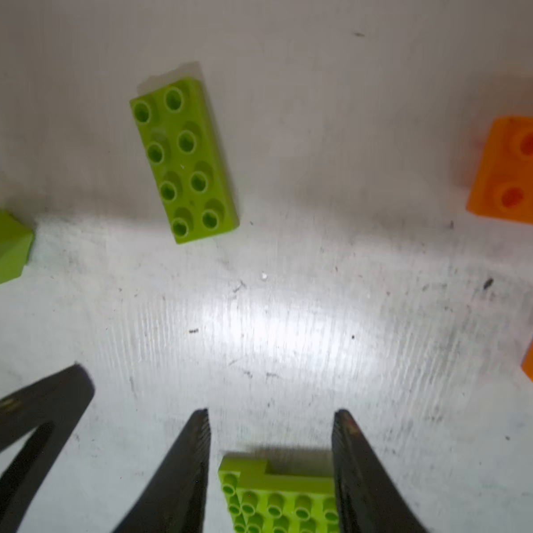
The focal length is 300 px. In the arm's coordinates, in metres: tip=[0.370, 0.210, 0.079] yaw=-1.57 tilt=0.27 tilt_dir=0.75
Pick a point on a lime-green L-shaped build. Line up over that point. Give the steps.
Lime-green L-shaped build: at (278, 495)
Going straight down, the gripper lands at: (298, 324)
Gap right in the picture ≈ -0.007 m
Gap up in the picture ≈ -0.099 m
Picture right, in the arm's axes = (cos(yaw), sin(yaw)) = (cos(-1.57), sin(-1.57)) = (0.001, -1.000)
Picture up, in the arm's axes = (-sin(yaw), cos(yaw)) = (1.000, 0.001)
Move = gap right × picture right + gap up × picture up = -0.007 × (0.001, -1.000) + (-0.099) × (1.000, 0.001) = (-0.099, 0.007) m
New position = tip + move = (0.370, 0.210) + (-0.099, 0.007) = (0.271, 0.217) m
Distance to move = √((-0.099)² + 0.007²) = 0.099 m
Already lined up (within 0.02 m)? 0.099 ≥ 0.02, so no
